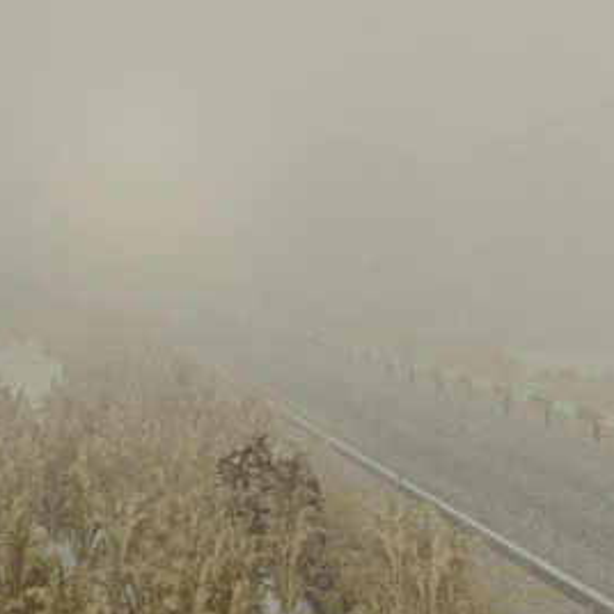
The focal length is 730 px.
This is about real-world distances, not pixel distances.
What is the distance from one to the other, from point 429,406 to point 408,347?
10976 mm

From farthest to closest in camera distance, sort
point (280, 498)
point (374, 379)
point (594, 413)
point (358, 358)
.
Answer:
point (358, 358) → point (374, 379) → point (594, 413) → point (280, 498)

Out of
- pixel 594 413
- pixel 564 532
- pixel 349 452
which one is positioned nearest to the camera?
pixel 564 532

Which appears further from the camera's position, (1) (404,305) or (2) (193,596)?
(1) (404,305)

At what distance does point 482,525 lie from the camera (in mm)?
14905

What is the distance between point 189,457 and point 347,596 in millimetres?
3724

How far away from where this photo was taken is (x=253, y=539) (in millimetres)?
10475

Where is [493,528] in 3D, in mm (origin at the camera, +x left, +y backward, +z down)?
(-3207, -14814, 3961)

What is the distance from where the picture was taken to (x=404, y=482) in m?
17.3

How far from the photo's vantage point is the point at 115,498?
14049 mm

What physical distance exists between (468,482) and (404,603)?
7.01 metres

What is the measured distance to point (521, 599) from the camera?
1216 centimetres

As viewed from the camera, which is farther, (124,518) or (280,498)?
(280,498)

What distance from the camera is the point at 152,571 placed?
31.0 feet

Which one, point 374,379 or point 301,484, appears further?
point 374,379

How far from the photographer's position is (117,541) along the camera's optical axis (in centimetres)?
1102

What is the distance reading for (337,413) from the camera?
23932 mm

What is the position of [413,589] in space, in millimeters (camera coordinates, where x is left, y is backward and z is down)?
(-1229, -10220, 3564)

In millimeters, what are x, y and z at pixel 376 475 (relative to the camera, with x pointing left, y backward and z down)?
(-1417, -18019, 3812)

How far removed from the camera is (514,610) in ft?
38.9

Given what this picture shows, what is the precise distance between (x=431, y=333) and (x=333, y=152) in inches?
993

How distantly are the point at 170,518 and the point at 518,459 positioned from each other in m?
11.2
